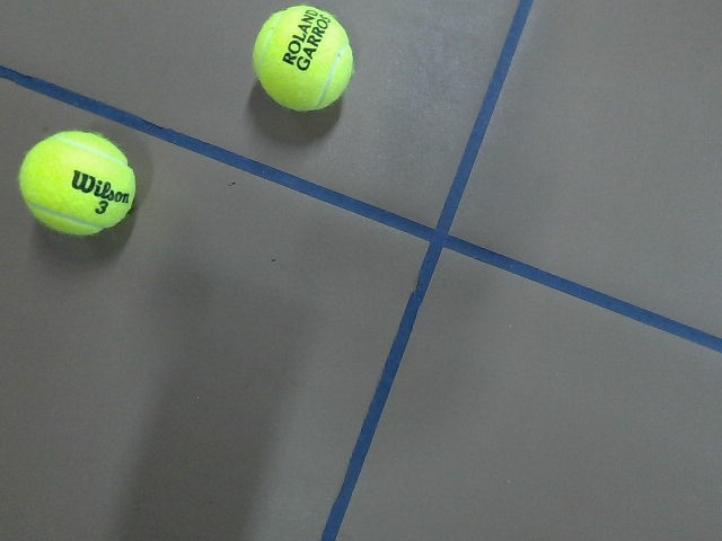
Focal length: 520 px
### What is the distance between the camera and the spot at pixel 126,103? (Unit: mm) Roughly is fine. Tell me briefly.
Depth: 391 millimetres.

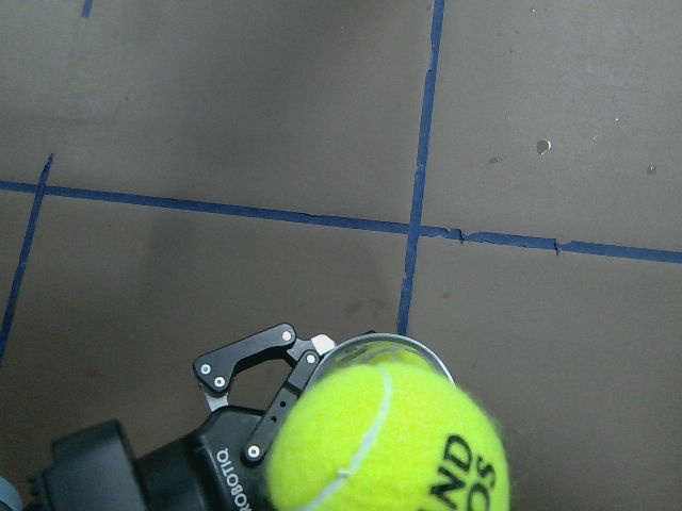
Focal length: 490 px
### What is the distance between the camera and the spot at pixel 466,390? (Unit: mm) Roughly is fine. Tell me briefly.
Depth: 428 millimetres.

